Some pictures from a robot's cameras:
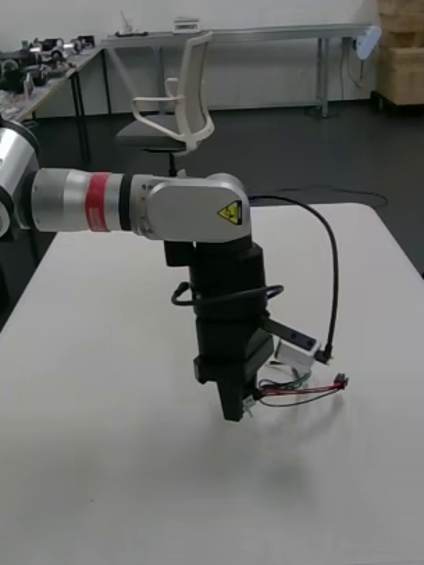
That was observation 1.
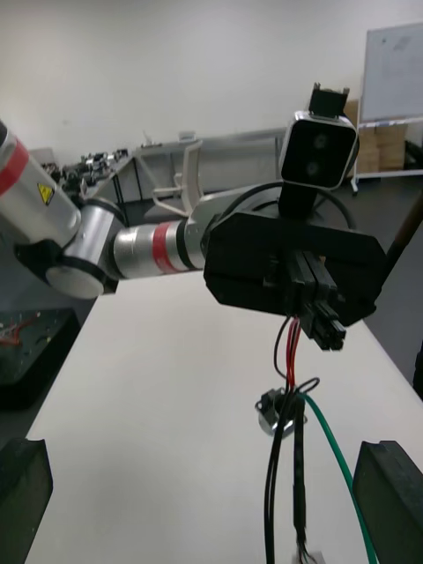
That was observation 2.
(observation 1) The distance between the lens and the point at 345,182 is 3.6 meters.
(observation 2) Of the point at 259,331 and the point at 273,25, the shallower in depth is the point at 259,331.
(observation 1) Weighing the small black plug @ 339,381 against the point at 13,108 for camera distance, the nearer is the small black plug @ 339,381.
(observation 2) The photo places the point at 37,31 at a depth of 4.2 meters.
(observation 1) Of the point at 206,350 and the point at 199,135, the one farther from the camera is the point at 199,135.
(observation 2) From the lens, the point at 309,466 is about 0.5 meters away.
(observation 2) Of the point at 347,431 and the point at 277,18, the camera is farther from the point at 277,18.
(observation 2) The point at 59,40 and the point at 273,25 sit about 2.6 meters from each other.
